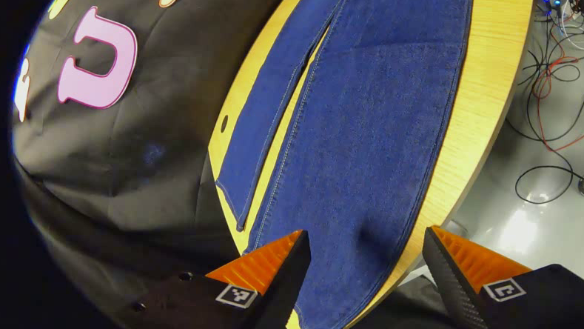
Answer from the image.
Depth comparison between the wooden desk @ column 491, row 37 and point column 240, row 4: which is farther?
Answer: My answer is point column 240, row 4.
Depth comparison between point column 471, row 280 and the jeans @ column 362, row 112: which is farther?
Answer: My answer is the jeans @ column 362, row 112.
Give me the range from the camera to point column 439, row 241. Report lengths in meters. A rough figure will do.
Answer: That's 0.11 m.
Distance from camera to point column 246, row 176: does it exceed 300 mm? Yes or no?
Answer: Yes
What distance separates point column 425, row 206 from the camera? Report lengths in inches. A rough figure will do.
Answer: Maybe 6 in.
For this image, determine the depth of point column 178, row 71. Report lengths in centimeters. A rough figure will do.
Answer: Estimated at 63 cm.
